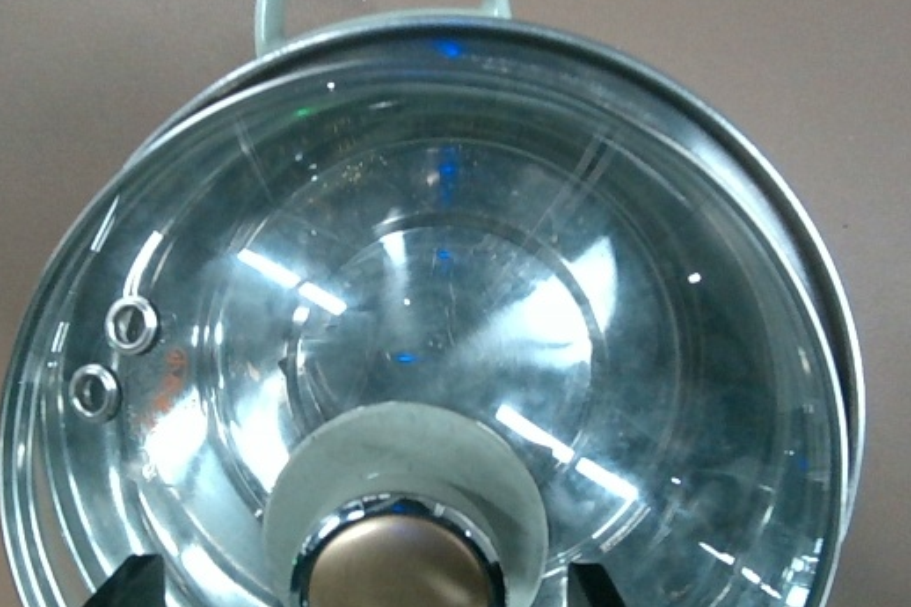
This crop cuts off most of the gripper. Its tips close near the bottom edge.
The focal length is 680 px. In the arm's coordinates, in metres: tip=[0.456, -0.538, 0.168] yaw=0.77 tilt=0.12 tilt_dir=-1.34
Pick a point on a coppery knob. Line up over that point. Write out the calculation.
Coppery knob: pixel (401, 588)
Spot straight below the gripper: (367, 597)
Error right in the image ≈ 0.011 m
Error up in the image ≈ 0.020 m
Image right, in the arm's axes = (cos(yaw), sin(yaw)) = (cos(0.77), sin(0.77)) = (0.718, 0.696)
Image up, in the arm's axes = (-sin(yaw), cos(yaw)) = (-0.696, 0.718)
Move = error right * image right + error up * image up = 0.011 * (0.718, 0.696) + 0.020 * (-0.696, 0.718) = (-0.006, 0.022) m
Goal = tip + move = (0.456, -0.538) + (-0.006, 0.022) = (0.450, -0.516) m
Distance to move = sqrt((-0.006)^2 + 0.022^2) = 0.023 m
Lined up before moving (within 0.02 m)? 0.023 >= 0.02, so no
